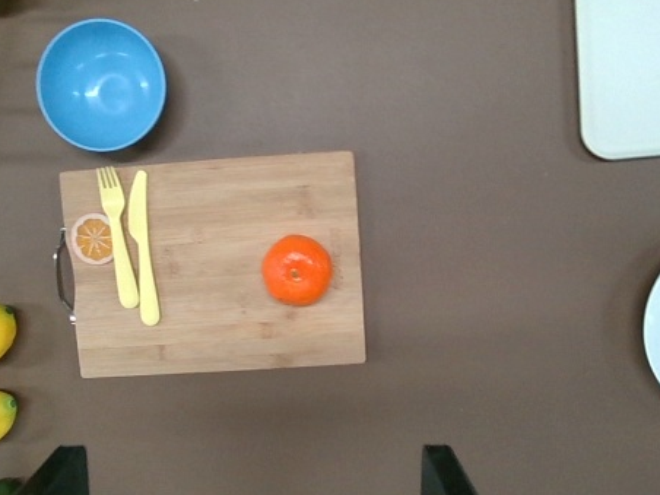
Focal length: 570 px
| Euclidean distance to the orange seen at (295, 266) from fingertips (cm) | 41.1 |
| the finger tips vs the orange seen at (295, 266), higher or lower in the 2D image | lower |
